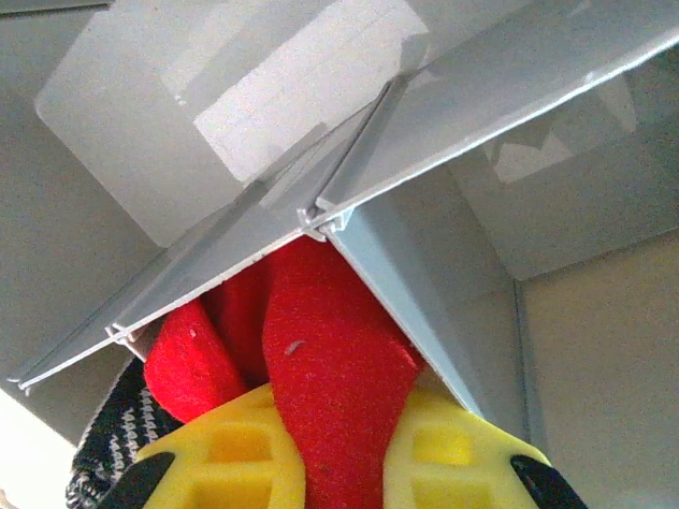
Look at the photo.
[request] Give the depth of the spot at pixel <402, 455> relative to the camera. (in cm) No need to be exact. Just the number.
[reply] 6
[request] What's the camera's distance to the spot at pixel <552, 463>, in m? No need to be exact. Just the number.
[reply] 0.09
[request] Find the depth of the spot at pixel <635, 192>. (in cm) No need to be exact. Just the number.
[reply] 12
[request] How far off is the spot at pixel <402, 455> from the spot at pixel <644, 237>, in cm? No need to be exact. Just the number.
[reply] 11
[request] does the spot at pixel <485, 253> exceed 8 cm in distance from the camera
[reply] yes
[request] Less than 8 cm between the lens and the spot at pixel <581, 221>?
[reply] no
